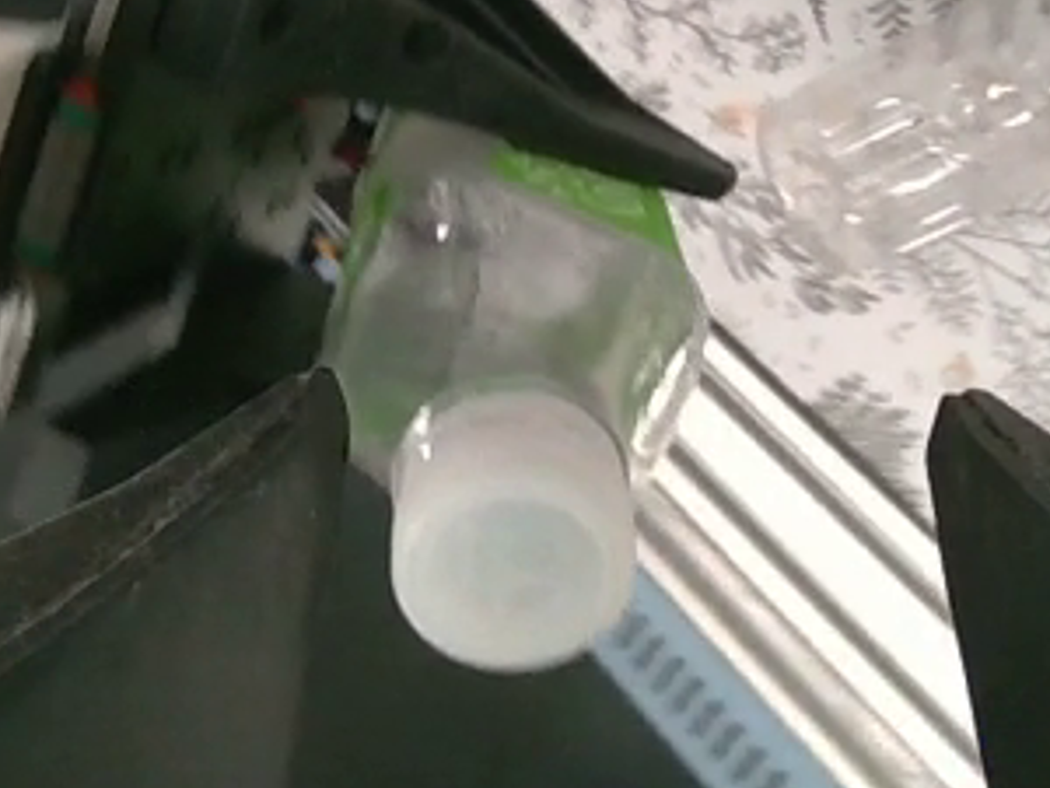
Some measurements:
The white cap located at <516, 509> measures 3.1 cm across.
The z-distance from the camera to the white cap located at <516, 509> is 17.5 cm.
